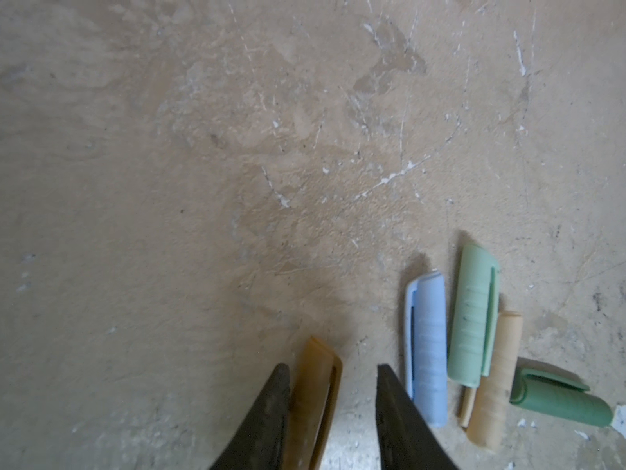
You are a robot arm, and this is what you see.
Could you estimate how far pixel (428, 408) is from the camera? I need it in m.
0.105 metres
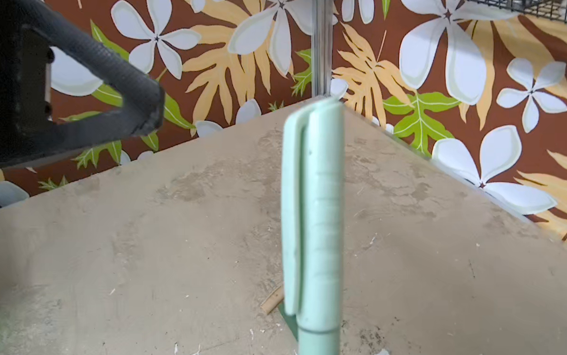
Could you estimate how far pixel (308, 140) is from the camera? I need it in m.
0.080 metres
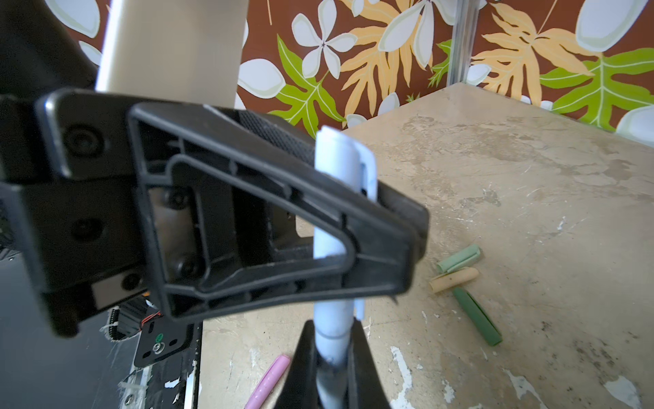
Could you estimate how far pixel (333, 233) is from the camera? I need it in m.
0.054 metres
